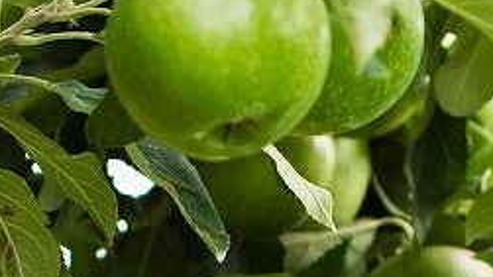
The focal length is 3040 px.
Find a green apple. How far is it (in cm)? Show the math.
Position in the image: (219, 48)
Opposite edges: (107, 42), (328, 55)
Span in the image = sqrt((328 - 107)^2 + (55 - 42)^2) = 221 px
Physical span ≈ 6.6 cm
Depth = focal length * physical span / span in the image = 3040 * 6.6 / 221 = 90.8 cm
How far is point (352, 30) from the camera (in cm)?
92.1
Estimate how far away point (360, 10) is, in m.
0.918
